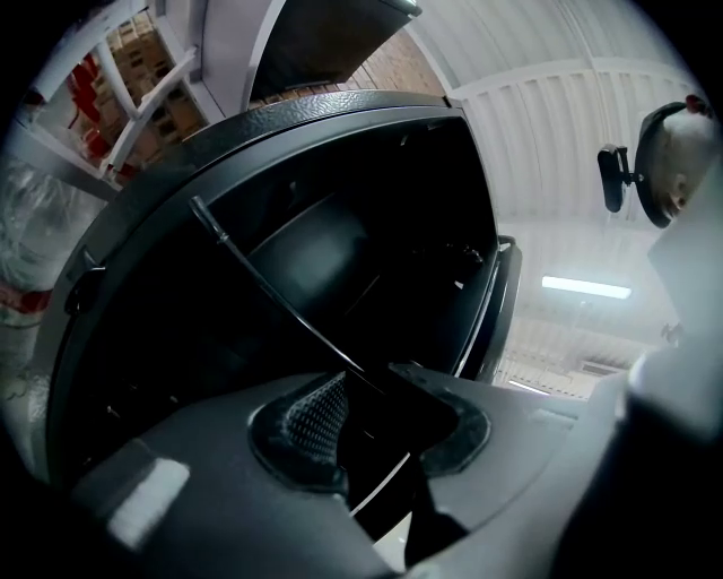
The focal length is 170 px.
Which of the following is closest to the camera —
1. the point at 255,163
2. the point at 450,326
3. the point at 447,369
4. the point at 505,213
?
the point at 255,163

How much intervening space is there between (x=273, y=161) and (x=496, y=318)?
363 mm

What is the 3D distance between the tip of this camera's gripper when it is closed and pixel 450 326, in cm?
24.2

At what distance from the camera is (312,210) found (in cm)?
38.2

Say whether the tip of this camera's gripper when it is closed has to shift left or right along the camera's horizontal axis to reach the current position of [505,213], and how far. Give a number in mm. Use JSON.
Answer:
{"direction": "right", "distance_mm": 1748}

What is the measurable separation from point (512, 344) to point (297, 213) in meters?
4.825

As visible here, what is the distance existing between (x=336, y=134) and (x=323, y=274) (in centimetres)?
36.1

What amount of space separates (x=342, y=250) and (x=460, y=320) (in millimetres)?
329

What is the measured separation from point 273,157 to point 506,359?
17.303 ft

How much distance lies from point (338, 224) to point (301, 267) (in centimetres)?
15.1

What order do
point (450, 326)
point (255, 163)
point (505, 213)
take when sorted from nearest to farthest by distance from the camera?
point (255, 163) → point (450, 326) → point (505, 213)

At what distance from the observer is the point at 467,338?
0.851 ft

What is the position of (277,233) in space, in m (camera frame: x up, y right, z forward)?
(0.112, -0.187, 0.341)

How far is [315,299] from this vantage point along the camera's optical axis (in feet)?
1.383

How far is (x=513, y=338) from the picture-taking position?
2986mm

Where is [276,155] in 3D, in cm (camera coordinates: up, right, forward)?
(6.2, -4.2, 6.5)

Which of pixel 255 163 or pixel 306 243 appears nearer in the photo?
pixel 255 163

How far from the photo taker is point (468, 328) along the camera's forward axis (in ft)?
0.887

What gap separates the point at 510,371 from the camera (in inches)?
124.06

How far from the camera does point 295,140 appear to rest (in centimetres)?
6.8

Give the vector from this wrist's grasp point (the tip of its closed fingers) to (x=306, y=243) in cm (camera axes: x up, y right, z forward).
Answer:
(15.2, -14.2, 27.8)

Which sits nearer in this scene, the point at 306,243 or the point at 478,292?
the point at 478,292

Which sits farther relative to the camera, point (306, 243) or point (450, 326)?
point (306, 243)

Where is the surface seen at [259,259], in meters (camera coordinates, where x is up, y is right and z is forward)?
(0.054, -0.219, 0.326)

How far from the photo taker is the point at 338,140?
0.285 feet

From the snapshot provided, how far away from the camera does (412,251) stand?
1.527ft

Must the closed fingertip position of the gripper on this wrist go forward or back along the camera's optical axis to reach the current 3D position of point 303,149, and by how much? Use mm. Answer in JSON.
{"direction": "back", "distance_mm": 37}
